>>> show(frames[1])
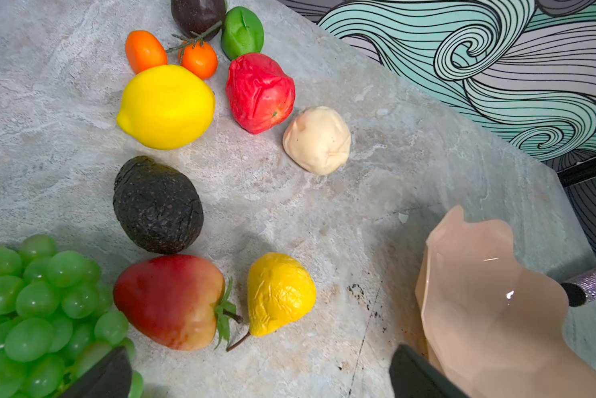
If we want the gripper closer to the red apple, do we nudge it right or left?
left

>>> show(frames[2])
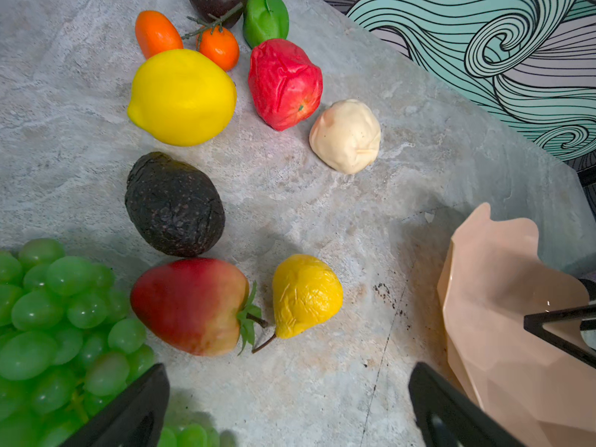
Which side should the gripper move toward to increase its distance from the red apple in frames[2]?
right

